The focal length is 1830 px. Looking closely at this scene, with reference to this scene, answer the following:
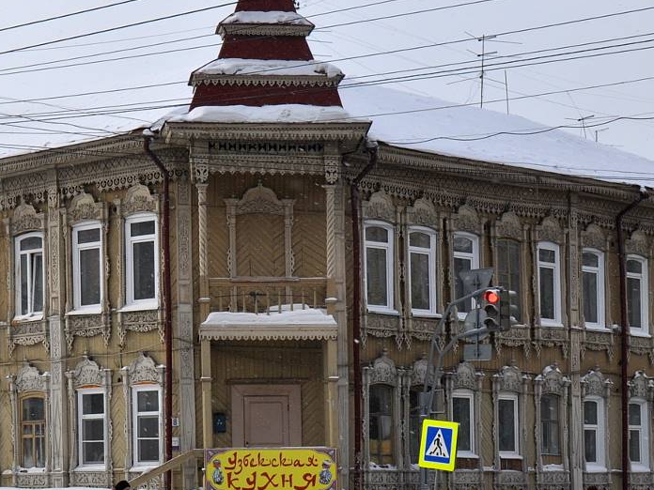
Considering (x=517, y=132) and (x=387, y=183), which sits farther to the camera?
(x=517, y=132)

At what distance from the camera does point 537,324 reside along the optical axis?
131ft

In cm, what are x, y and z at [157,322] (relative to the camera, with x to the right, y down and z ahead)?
(-326, 149, 3510)

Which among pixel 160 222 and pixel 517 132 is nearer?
pixel 160 222

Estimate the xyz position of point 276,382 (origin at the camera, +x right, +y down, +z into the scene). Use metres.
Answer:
(-0.96, 2.63, 34.90)

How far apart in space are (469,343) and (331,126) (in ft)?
16.2

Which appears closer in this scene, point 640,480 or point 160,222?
point 160,222

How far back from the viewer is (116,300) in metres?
35.8

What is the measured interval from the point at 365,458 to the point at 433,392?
4.28 meters

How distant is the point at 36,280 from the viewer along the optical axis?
123 ft

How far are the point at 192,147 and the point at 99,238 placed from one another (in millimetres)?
3359

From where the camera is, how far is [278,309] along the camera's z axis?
112ft

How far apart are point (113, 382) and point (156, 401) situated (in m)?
1.13

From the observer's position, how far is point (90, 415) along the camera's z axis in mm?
36312

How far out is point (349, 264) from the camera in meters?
35.4

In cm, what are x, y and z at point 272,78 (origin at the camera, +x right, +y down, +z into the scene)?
(-103, -311, 3432)

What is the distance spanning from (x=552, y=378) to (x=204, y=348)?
371 inches

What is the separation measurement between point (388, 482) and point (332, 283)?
4381 millimetres

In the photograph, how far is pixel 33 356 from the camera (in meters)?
37.3

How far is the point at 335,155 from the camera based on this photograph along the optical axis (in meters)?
34.6

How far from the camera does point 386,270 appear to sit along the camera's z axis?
120 ft
